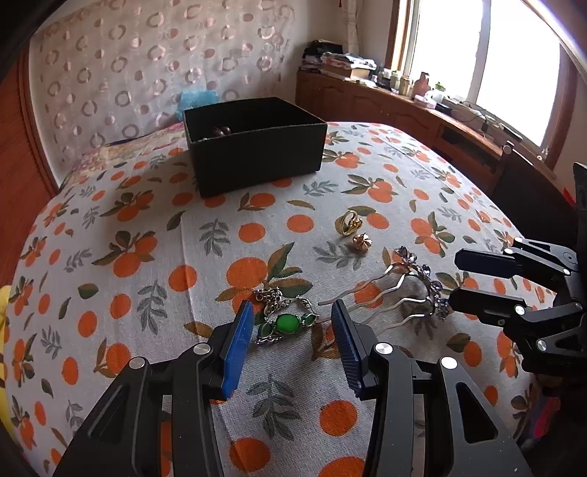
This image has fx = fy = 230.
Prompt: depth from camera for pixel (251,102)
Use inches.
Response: 9.7 inches.

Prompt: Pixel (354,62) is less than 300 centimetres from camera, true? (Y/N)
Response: Y.

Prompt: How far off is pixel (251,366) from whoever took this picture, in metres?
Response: 0.108 metres.

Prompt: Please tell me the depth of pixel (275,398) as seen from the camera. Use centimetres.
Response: 9.7 centimetres.

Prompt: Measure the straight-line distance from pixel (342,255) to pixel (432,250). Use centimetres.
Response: 8.9 centimetres.

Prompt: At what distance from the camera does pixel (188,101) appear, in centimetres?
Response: 145.3 centimetres.

